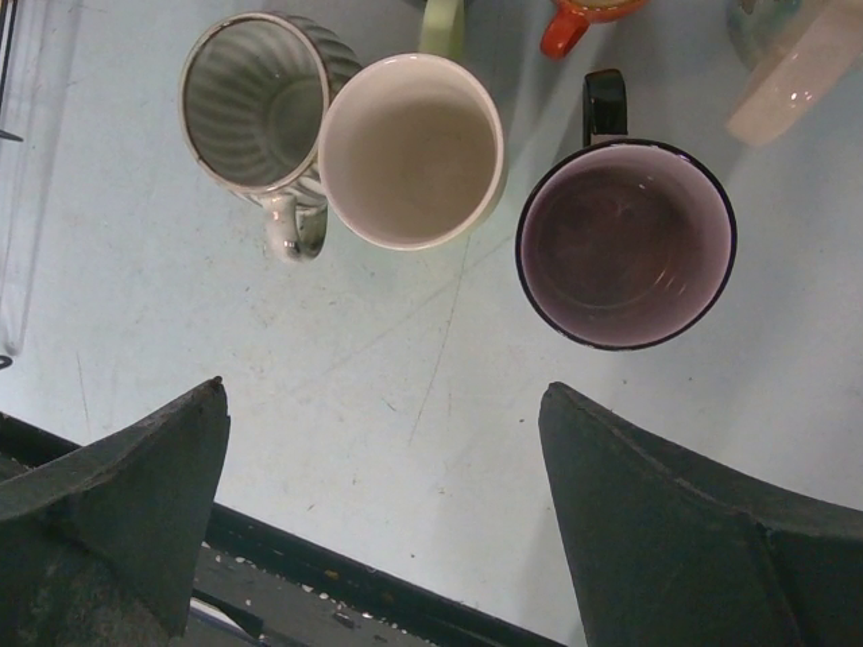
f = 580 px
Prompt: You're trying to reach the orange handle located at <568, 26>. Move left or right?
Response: Right.

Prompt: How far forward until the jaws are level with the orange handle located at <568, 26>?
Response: 19.8 centimetres.

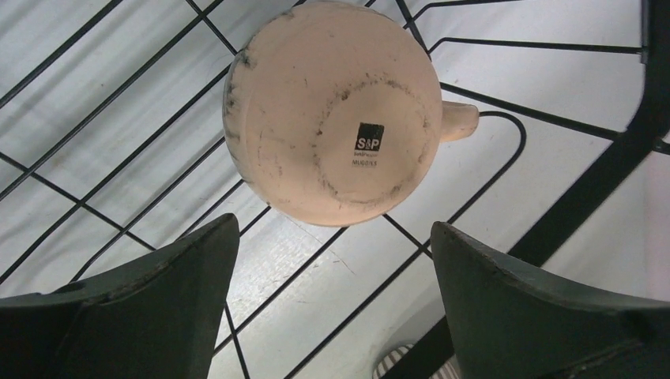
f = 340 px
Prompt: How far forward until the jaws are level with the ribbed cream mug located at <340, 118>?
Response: 1.6 centimetres.

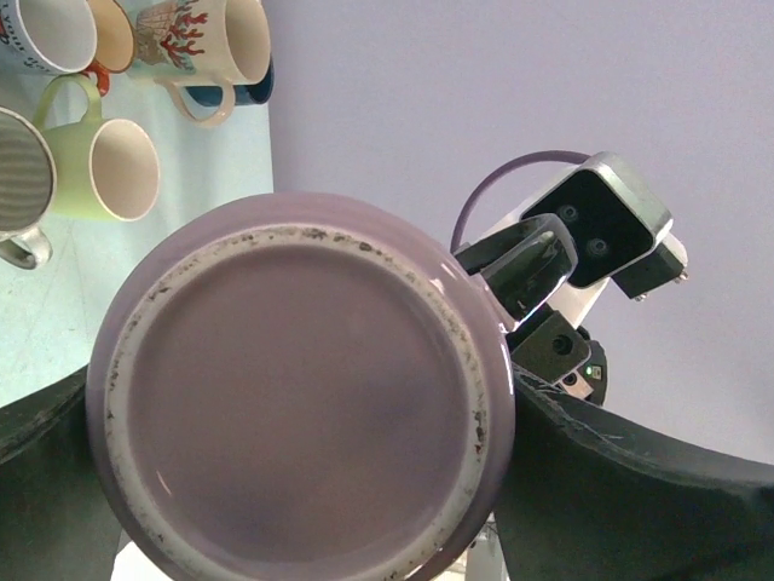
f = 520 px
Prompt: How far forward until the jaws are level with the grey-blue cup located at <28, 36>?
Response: 27.4 centimetres.

